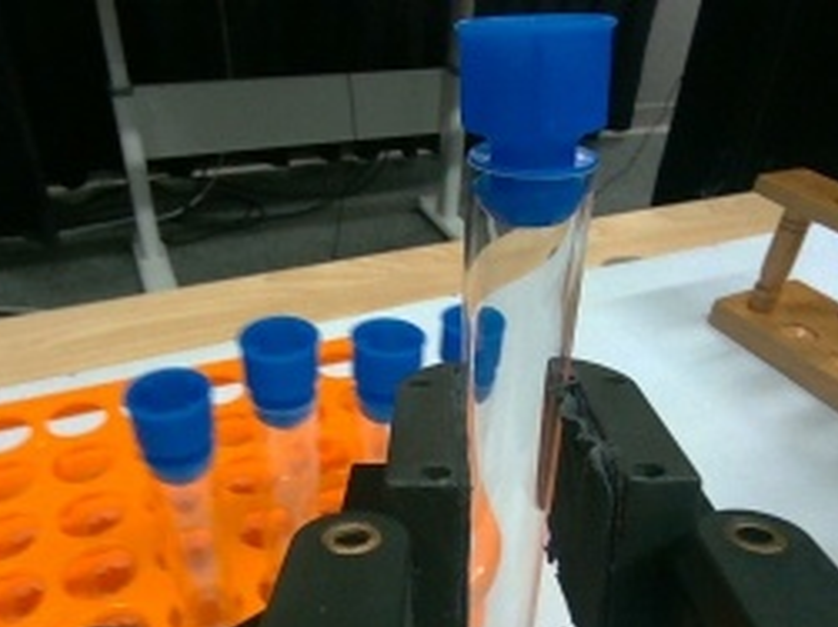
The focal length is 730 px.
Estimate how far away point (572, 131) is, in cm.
6.5
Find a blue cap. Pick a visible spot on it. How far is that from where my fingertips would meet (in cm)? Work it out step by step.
Where the fingertips would meet: at (502, 449), depth ≈ 11.4 cm
Blue cap: at (168, 395), depth ≈ 13.9 cm
Ahead = object depth - fingertip depth = 13.9 - 11.4 = 2.5 cm
Right of the fingertips ≈ -6.2 cm
Down from the fingertips ≈ -0.9 cm
Distance = √(ahead² + right² + down²) = √(2.5² + (-6.2)² + (-0.9)²) = 6.7 cm
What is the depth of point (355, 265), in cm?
47.3
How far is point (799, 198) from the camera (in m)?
0.339
